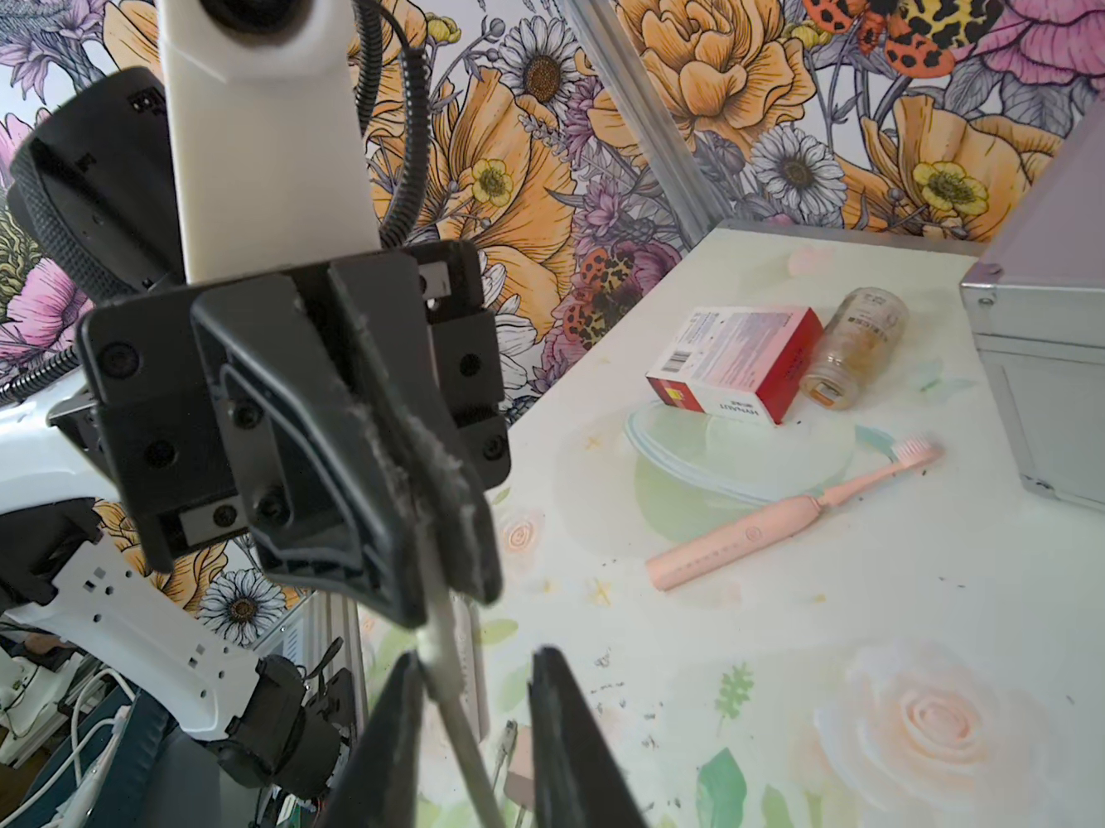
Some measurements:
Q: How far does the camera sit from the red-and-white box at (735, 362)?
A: The depth is 523 mm.
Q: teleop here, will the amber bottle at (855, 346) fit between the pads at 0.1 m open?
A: Yes.
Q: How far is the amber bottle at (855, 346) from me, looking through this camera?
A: Close to 462 mm.
